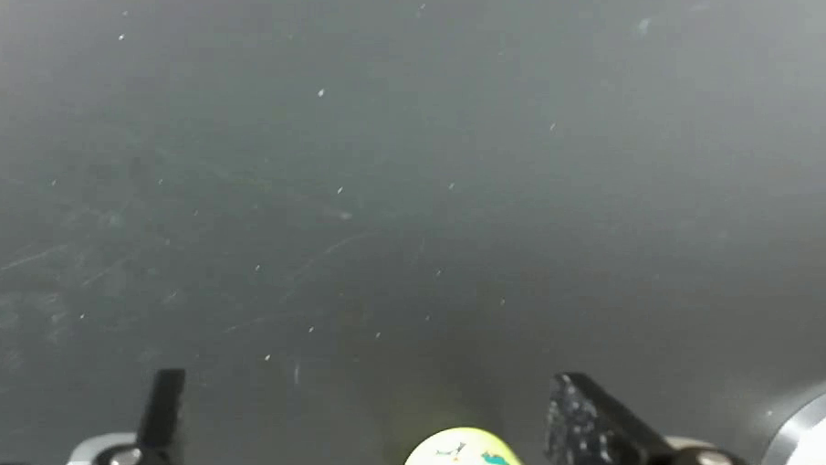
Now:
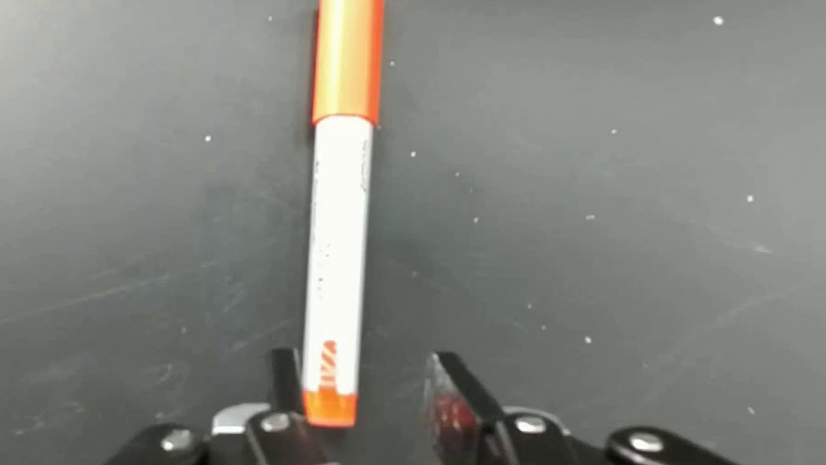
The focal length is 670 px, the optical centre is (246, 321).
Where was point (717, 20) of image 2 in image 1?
[319, 91]
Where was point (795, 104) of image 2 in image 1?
[363, 135]
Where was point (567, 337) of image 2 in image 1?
[245, 265]
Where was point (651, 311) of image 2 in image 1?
[287, 250]
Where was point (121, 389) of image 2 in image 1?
[31, 304]
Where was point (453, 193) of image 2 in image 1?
[181, 198]
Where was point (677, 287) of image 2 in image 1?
[300, 237]
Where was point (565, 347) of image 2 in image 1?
[244, 270]
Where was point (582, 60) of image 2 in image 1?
[245, 121]
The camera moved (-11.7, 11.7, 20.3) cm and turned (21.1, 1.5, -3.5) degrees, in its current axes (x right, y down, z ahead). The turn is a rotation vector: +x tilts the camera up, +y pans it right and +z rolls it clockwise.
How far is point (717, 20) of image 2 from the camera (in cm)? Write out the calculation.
In image 1: (319, 91)
Lens distortion: small
With the camera's turn undone = (319, 91) rotated by (-21.1, -1.5, 3.5) degrees = (304, 350)
Disparity in x = 304 − 717 = -413 px
Pixels from centre = 304 − 246 = 58 px
Depth = (focal length × move right − pixels from centre × move ahead) / disparity = (670 × (-11.7) − 58 × 20.3) / (-413) = (-7839 − 1177.4) / (-413) = -9016.4 / (-413) = 21.8 cm
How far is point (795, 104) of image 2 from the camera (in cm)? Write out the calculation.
In image 1: (363, 135)
Lens distortion: small
With the camera's turn undone = (363, 135) rotated by (-21.1, -1.5, 3.5) degrees = (345, 393)
Disparity in x = 345 − 795 = -450 px
Pixels from centre = 345 − 246 = 99 px
Depth = (focal length × move right − pixels from centre × move ahead) / disparity = (670 × (-11.7) − 99 × 20.3) / (-450) = (-7839 − 2009.7) / (-450) = -9848.7 / (-450) = 21.9 cm
